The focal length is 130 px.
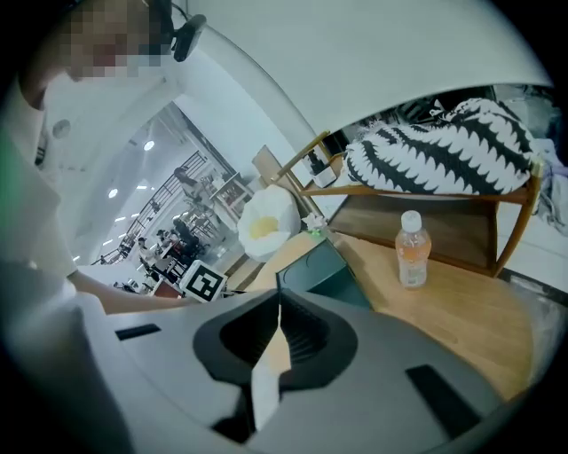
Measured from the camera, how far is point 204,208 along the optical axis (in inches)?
87.74

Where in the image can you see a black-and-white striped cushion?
(444, 146)

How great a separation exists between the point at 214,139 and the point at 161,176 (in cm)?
462.9

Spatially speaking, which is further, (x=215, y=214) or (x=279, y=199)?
(x=215, y=214)

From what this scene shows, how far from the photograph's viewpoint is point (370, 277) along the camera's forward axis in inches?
13.70

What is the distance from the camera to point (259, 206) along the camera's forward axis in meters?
1.694

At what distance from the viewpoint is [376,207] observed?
0.548 m

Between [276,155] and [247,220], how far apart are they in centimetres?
92.8

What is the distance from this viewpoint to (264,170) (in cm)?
154.1

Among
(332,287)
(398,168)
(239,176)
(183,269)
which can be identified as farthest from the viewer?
(183,269)

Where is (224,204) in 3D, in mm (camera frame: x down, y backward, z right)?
(-346, -1996, -919)

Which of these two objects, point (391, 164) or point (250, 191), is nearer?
point (391, 164)

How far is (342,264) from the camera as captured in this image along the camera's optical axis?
1.197 ft

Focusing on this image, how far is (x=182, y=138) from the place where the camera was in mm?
4419

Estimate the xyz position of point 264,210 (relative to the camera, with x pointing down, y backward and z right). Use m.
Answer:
(-0.200, -1.674, -0.224)

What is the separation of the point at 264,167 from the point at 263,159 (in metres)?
0.128

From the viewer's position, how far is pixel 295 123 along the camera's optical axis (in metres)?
0.807

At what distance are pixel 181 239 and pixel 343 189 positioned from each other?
4008 millimetres
